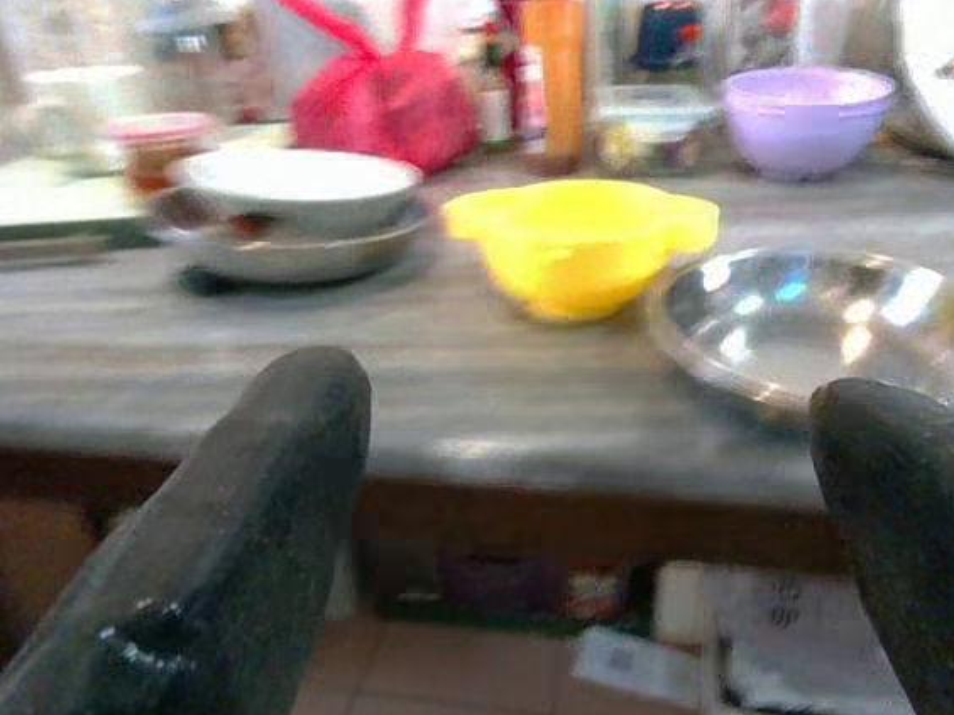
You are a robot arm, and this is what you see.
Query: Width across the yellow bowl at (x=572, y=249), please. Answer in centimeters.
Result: around 12.0 cm
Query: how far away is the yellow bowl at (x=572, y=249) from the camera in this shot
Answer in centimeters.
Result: around 34.6 cm
